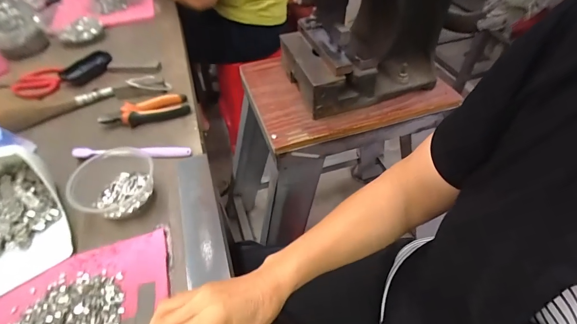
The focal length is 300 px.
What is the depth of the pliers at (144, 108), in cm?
55.5
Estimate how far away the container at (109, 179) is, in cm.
43.1
